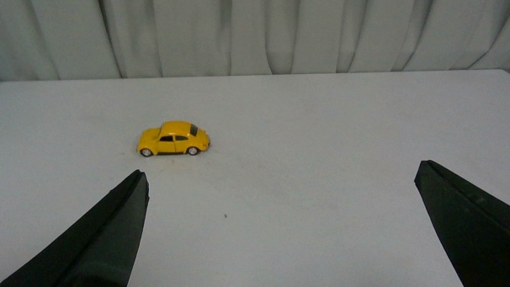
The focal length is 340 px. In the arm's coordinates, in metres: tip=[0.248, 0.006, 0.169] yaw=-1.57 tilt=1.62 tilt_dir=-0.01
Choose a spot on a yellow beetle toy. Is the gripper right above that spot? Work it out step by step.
Yellow beetle toy: at (174, 139)
Going straight down, the gripper lands: below the picture
Error right in the picture ≈ -0.105 m
Error up in the picture ≈ 0.314 m
Picture right, in the arm's axes = (cos(yaw), sin(yaw)) = (cos(-1.57), sin(-1.57)) = (0.001, -1.000)
Picture up, in the arm's axes = (-sin(yaw), cos(yaw)) = (1.000, 0.001)
Move = error right * picture right + error up * picture up = -0.105 * (0.001, -1.000) + 0.314 * (1.000, 0.001) = (0.314, 0.105) m
Goal = tip + move = (0.248, 0.006) + (0.314, 0.105) = (0.562, 0.111) m
Distance to move = sqrt(0.314^2 + 0.105^2) = 0.331 m
Lined up (within 0.02 m)? 0.331 >= 0.02, so no
